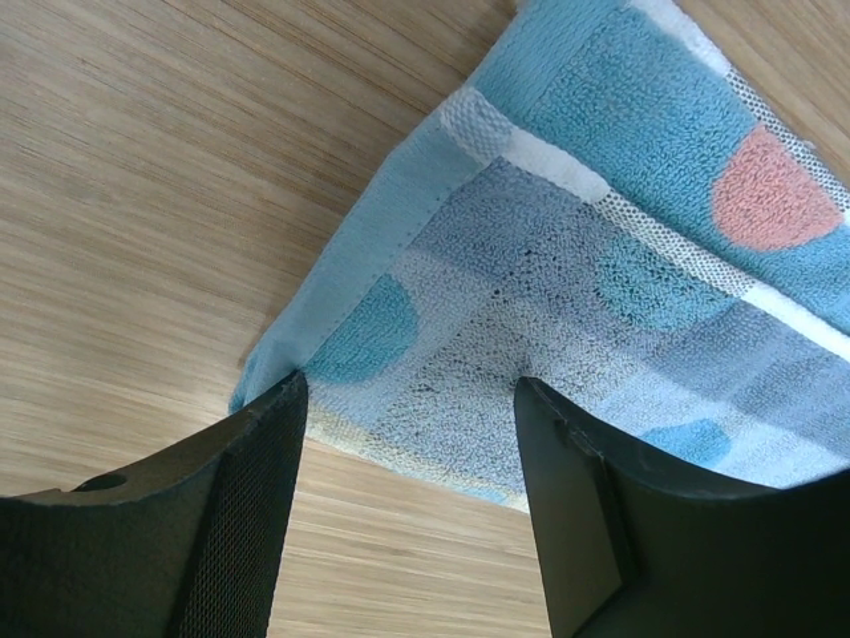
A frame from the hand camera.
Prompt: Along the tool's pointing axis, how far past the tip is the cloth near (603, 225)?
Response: ~18 millimetres

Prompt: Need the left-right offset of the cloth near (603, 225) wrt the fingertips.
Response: Right: 47 millimetres

